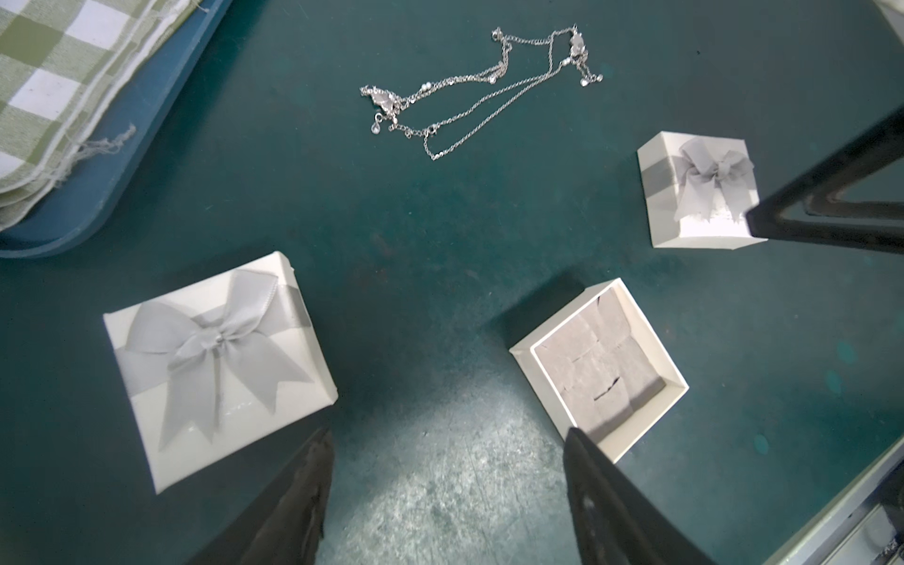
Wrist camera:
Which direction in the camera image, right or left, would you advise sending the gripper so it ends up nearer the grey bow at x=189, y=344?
left
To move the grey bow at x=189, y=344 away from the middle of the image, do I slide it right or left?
left
